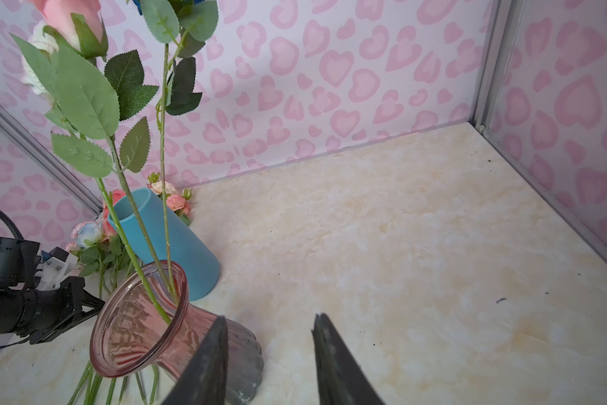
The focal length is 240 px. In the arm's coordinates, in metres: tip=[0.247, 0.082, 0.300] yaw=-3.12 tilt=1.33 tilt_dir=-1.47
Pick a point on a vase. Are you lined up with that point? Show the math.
Vase: pixel (136, 328)
Where the gripper would land if lowered vertically: below the image
Gap right in the image ~ -0.178 m
Gap up in the image ~ 0.061 m
Image right, in the arm's axes = (cos(yaw), sin(yaw)) = (cos(-3.12), sin(-3.12)) = (-1.000, -0.022)
Image up, in the arm's axes = (-sin(yaw), cos(yaw)) = (0.022, -1.000)
Move = gap right * image right + gap up * image up = -0.178 * (-1.000, -0.022) + 0.061 * (0.022, -1.000) = (0.179, -0.057) m
New position = tip + move = (0.247, 0.082) + (0.179, -0.057) = (0.426, 0.025) m
Distance to move = sqrt(0.179**2 + (-0.057)**2) = 0.188 m
Lined up (within 0.02 m)? 0.188 >= 0.02, so no
